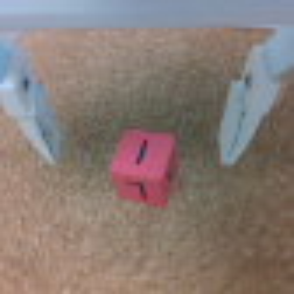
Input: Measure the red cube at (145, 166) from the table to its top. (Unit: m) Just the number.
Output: 0.036
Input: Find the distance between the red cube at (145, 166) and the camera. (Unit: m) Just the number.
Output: 0.223
